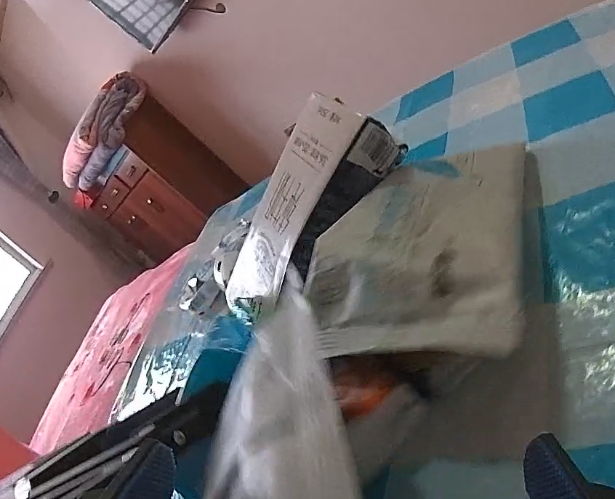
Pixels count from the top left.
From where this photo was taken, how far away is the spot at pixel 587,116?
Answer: 21.0 centimeters
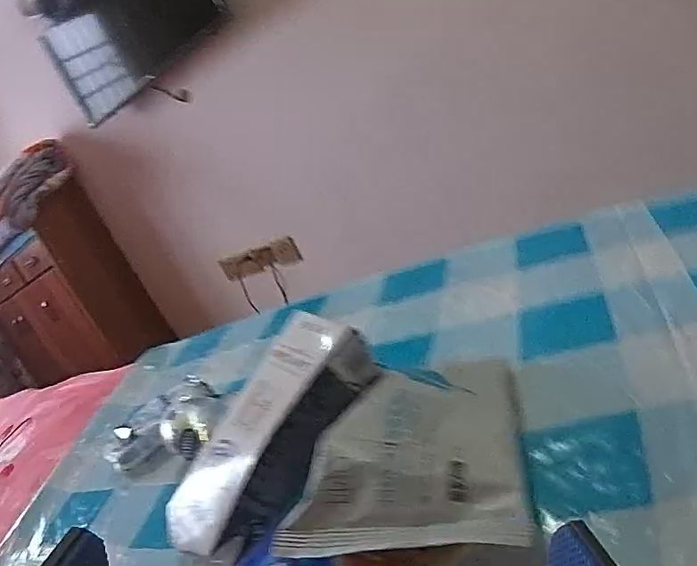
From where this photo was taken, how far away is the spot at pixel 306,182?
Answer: 165.7 centimeters
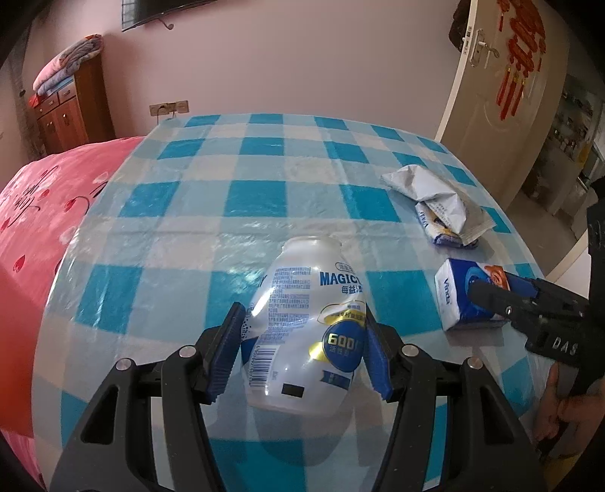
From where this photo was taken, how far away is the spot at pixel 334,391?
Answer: 8.2 centimeters
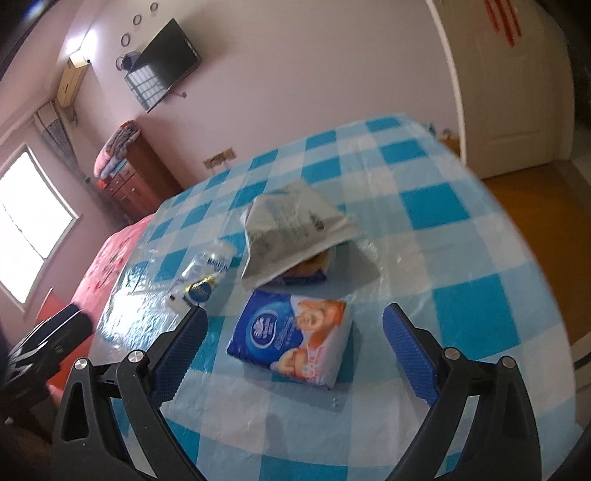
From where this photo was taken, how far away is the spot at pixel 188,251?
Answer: 30.3 centimeters
